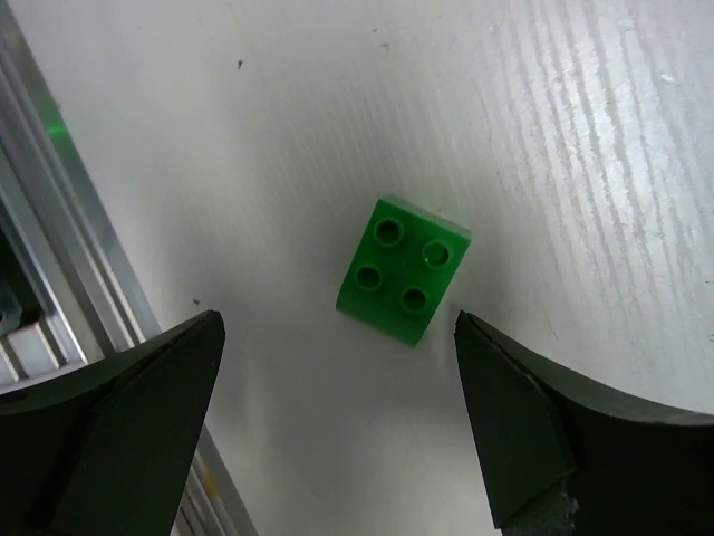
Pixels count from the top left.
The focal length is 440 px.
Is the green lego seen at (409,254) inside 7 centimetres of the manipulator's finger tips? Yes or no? Yes
